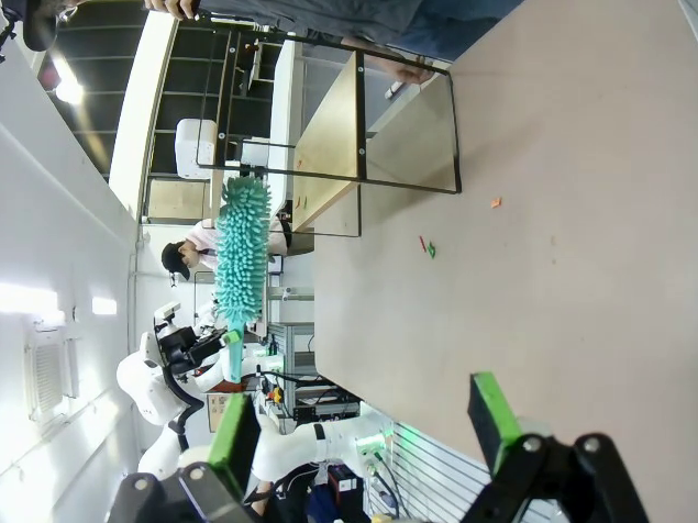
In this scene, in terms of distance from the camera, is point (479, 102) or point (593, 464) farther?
point (479, 102)

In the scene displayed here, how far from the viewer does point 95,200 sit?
3.56 metres

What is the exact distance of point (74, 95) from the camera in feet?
13.57

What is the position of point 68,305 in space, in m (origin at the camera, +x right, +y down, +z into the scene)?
(-2.544, 0.390, 2.938)

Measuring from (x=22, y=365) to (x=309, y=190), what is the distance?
8.799ft

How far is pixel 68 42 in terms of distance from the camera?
439.9 cm

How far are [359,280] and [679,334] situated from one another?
2.368 ft

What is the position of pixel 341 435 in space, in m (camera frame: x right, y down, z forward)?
(-0.022, 0.482, 1.023)

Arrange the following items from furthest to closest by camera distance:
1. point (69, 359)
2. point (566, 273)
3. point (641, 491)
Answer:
1. point (69, 359)
2. point (566, 273)
3. point (641, 491)

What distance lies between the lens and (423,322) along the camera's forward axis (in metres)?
0.64

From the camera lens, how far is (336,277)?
1.07 meters

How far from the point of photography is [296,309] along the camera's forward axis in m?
2.98

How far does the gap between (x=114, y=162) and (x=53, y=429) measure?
4.14 m

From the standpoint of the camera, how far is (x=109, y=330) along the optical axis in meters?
4.19

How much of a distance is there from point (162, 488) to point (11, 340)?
286.0 cm

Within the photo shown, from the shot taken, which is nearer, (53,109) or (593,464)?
(593,464)

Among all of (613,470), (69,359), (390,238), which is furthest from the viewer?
(69,359)

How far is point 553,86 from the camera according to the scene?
1.213ft

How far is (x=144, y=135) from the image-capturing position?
5284 mm

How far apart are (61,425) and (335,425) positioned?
294.5cm

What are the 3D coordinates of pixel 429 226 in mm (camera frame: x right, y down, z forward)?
(130, -57, 632)

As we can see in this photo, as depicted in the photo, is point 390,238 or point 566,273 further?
point 390,238

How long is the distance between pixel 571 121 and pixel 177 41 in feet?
23.24
